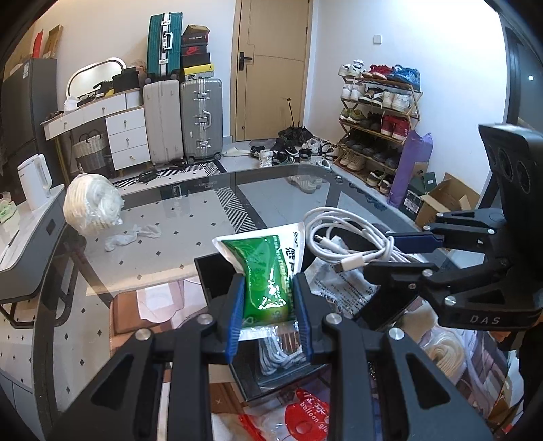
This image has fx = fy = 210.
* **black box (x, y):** (217, 271)
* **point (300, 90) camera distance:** 209 cm
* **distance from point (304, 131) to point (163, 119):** 148 cm
